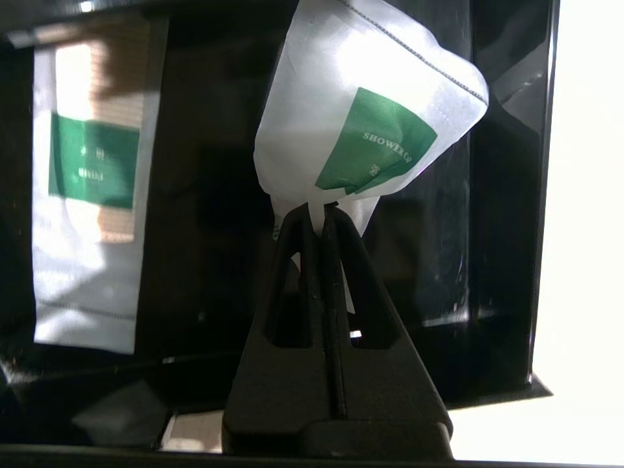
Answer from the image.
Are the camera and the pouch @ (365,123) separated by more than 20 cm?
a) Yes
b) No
b) No
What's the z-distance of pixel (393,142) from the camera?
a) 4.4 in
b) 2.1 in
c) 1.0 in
a) 4.4 in
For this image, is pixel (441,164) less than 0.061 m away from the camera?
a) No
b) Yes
a) No
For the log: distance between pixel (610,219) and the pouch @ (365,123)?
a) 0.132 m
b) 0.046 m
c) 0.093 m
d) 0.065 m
a) 0.132 m
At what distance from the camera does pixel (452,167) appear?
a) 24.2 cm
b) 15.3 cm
b) 15.3 cm
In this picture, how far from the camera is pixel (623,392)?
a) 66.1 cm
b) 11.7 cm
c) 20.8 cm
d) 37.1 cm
c) 20.8 cm
